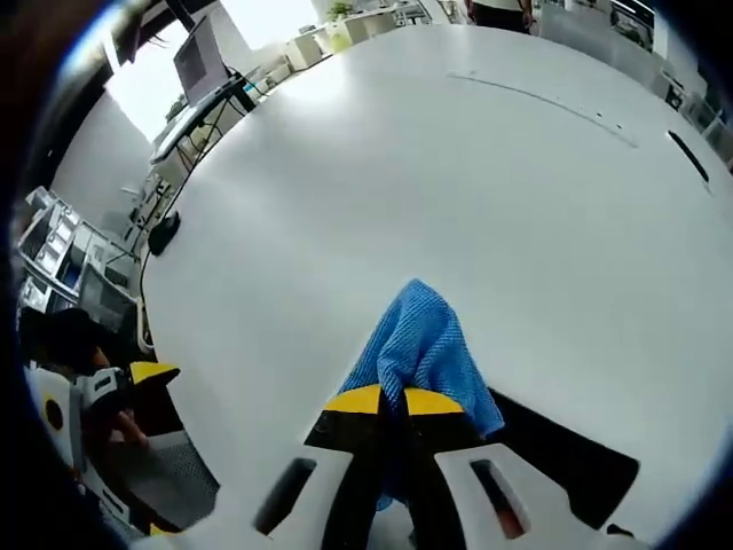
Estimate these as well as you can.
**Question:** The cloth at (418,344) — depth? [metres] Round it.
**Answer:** roughly 0.11 m

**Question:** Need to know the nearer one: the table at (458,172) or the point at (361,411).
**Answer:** the point at (361,411)

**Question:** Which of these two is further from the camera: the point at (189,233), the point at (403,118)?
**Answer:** the point at (189,233)

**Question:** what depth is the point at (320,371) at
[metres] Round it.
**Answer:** roughly 0.15 m

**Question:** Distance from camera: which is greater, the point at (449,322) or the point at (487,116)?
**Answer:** the point at (487,116)

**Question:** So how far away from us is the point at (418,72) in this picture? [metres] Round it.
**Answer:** roughly 0.30 m

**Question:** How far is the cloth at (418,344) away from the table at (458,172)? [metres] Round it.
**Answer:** roughly 0.15 m

